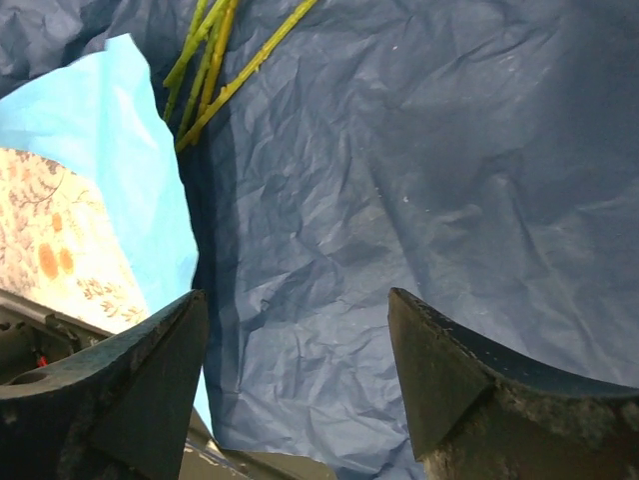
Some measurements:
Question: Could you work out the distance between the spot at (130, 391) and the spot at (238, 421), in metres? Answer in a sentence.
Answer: A straight line from the spot at (130, 391) to the spot at (238, 421) would be 0.242 metres long.

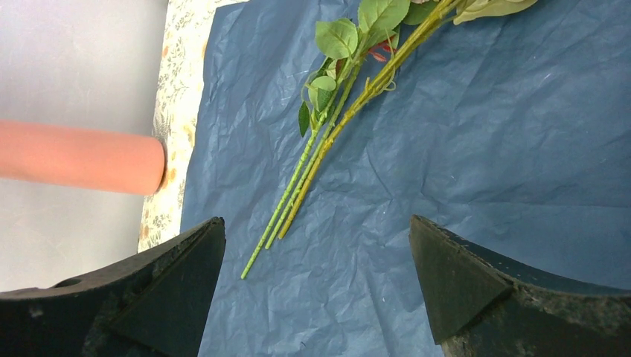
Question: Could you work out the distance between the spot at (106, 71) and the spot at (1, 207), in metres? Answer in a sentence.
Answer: A straight line from the spot at (106, 71) to the spot at (1, 207) would be 0.352 metres long.

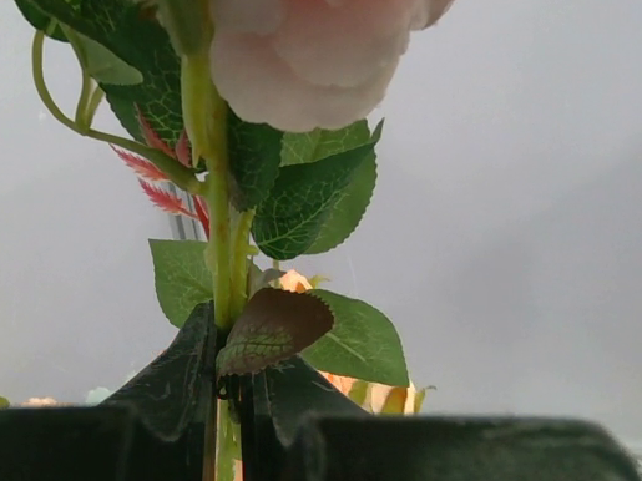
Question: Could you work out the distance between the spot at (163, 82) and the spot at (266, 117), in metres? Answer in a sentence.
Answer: A straight line from the spot at (163, 82) to the spot at (266, 117) would be 0.022 metres long.

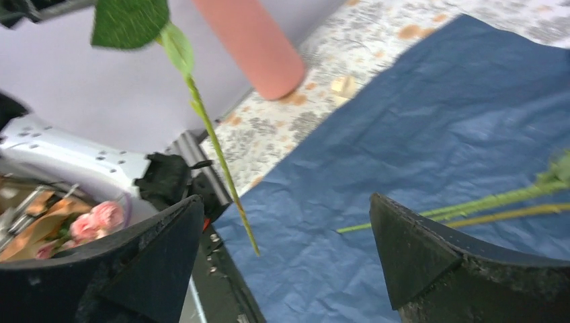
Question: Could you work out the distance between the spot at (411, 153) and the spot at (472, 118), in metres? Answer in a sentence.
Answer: A straight line from the spot at (411, 153) to the spot at (472, 118) would be 0.085 metres long.

